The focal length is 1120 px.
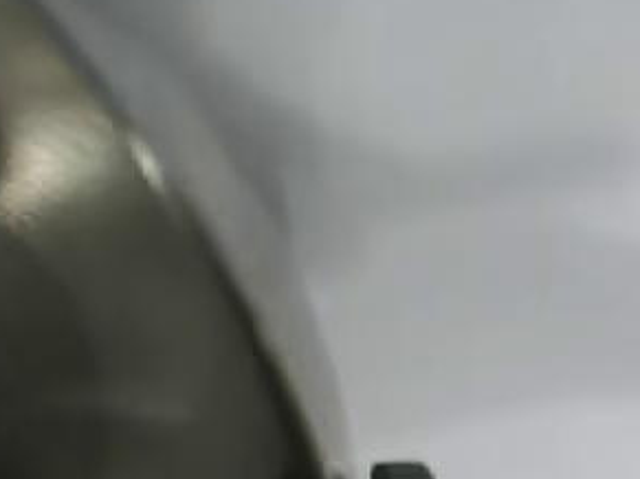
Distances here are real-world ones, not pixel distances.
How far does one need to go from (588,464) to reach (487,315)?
0.030 meters

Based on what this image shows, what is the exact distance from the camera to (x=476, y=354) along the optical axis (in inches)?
7.31

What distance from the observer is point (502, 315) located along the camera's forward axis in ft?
0.603

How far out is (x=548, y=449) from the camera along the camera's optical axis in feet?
0.609

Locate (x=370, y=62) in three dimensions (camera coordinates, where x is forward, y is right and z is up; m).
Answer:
(0.182, 0.008, 0.029)

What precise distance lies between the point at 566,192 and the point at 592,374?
3.0cm

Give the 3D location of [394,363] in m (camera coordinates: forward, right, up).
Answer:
(0.189, 0.013, -0.021)

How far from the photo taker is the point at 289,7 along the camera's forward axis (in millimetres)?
184

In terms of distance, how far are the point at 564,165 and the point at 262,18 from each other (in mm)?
54

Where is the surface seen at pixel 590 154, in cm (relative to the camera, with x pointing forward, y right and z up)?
(17.7, 4.3, 1.3)

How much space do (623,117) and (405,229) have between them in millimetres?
39

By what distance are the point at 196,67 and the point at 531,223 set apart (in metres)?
0.061

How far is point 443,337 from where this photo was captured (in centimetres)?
18.7

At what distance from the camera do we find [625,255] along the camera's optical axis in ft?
0.585

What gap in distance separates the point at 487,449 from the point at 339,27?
74mm

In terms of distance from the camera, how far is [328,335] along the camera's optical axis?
0.190 meters

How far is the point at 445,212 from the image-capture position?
0.602ft

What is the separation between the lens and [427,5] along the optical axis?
179 mm
